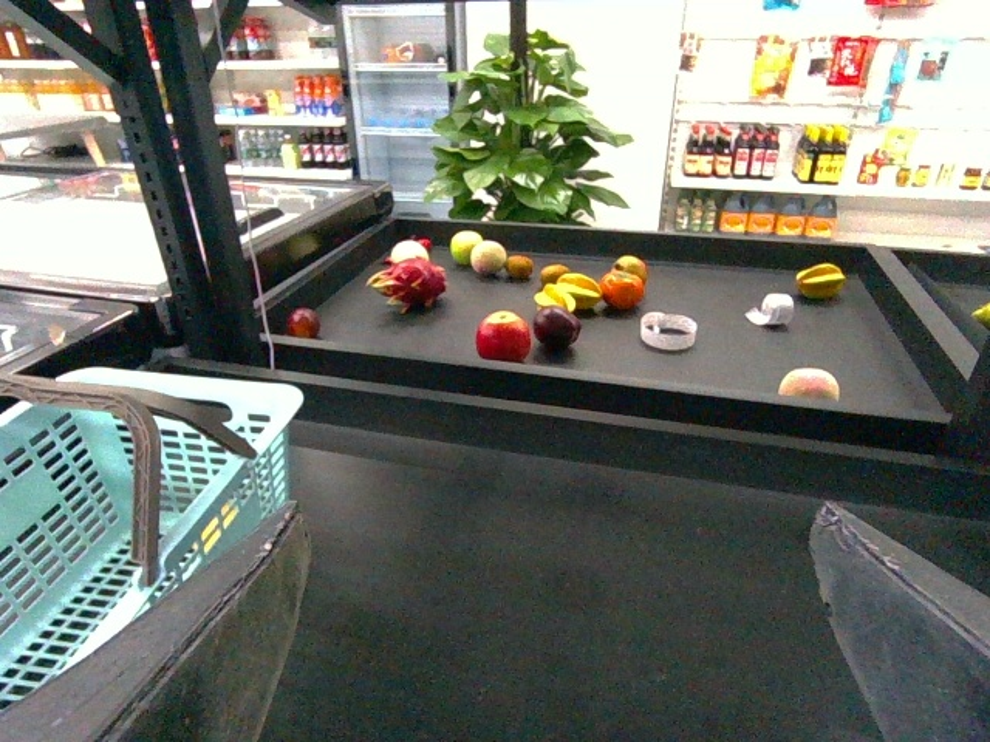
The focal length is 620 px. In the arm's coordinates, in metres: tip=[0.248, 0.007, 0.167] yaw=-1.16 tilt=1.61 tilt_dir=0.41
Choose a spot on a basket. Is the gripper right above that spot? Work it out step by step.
Basket: pixel (62, 526)
Going straight down, the gripper lands: below the image
Error right in the image: about -0.051 m
Error up in the image: about -0.030 m (measured in the arm's xy plane; from this camera angle, the point appears above the landing spot)
Image right, in the arm's axes = (cos(yaw), sin(yaw)) = (cos(-1.16), sin(-1.16)) = (0.399, -0.917)
Image up, in the arm's axes = (-sin(yaw), cos(yaw)) = (0.917, 0.399)
Move = error right * image right + error up * image up = -0.051 * (0.399, -0.917) + (-0.030) * (0.917, 0.399) = (-0.048, 0.035) m
Target = tip + move = (0.248, 0.007) + (-0.048, 0.035) = (0.200, 0.042) m
Distance to move = sqrt((-0.048)^2 + 0.035^2) = 0.059 m
Lined up (within 0.02 m)? 0.059 >= 0.02, so no
